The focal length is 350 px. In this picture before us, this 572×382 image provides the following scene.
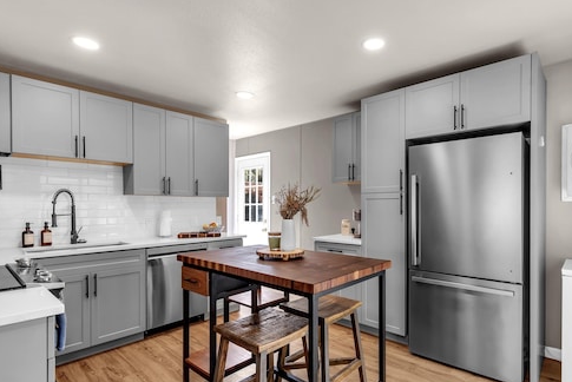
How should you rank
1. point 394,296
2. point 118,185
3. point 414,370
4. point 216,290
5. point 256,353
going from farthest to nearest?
point 118,185 > point 394,296 > point 414,370 > point 216,290 > point 256,353

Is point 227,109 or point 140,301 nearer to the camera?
point 140,301

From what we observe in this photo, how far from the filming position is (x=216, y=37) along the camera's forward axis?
2473mm

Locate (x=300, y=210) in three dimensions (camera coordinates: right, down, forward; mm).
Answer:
(98, 128, 2247)

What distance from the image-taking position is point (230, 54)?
2.76 m

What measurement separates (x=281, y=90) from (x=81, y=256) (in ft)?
7.58

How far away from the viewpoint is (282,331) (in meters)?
1.80

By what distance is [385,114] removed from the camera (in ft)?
10.5

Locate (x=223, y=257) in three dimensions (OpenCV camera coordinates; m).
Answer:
(-0.39, 0.43, 2.25)

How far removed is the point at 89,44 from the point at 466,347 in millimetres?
3540

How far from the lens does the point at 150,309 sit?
3.40 metres

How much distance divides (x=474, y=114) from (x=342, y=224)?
2.02 meters

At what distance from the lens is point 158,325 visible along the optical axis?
3.46 m

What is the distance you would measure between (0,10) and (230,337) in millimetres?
2312

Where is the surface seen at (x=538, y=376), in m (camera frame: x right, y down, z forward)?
(1.83, 1.35, 2.35)

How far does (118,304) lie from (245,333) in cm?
191

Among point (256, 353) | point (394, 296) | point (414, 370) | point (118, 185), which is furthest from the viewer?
point (118, 185)

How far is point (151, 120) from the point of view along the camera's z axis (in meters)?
3.82

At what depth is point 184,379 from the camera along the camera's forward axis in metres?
2.49

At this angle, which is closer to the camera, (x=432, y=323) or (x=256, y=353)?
(x=256, y=353)

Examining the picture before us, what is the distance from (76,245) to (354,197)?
2.97 m

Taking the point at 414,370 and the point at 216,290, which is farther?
the point at 414,370

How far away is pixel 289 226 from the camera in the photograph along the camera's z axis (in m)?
2.24
